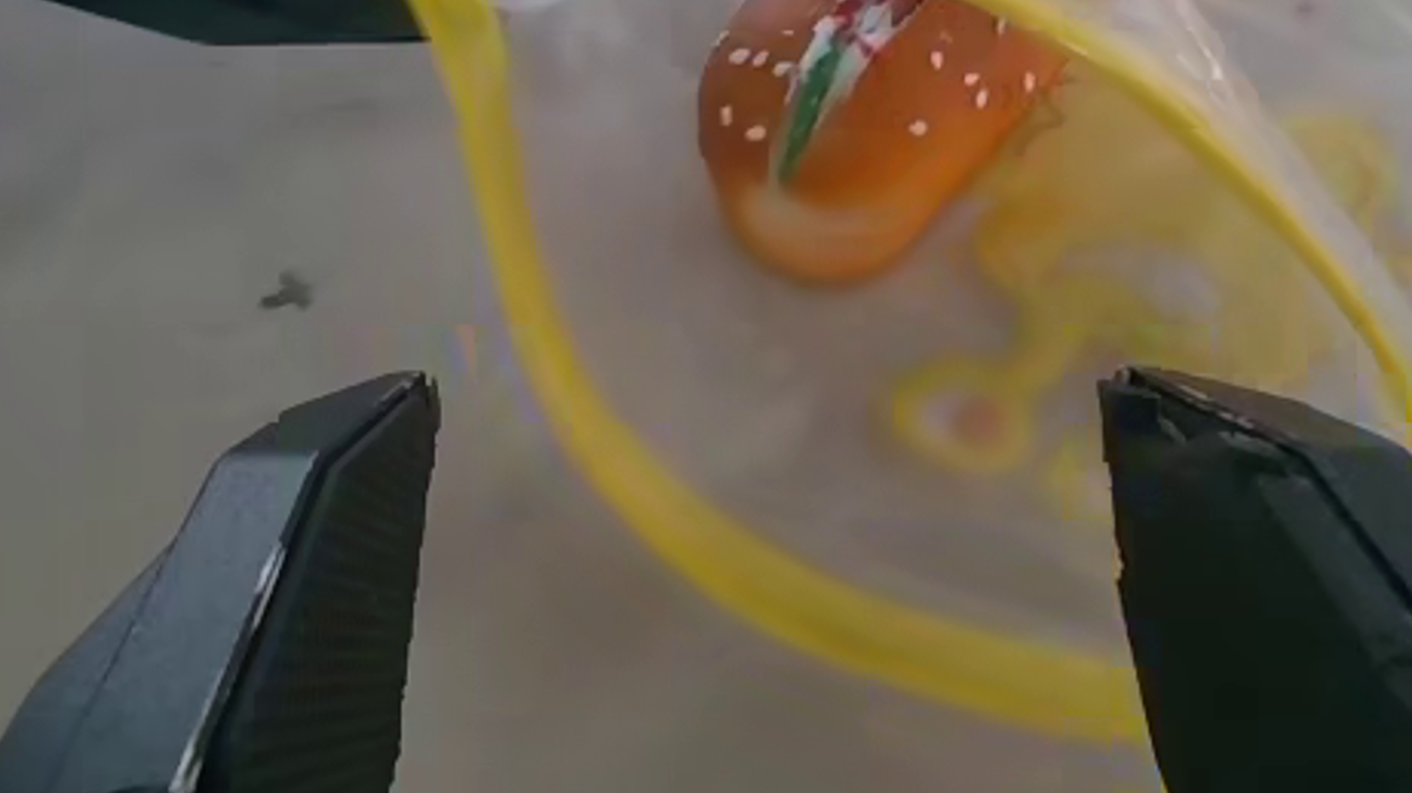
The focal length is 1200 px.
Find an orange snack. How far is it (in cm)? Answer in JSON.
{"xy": [859, 90], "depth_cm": 16.9}
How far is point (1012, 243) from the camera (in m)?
0.19
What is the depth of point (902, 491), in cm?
16.8
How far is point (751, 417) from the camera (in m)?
0.18
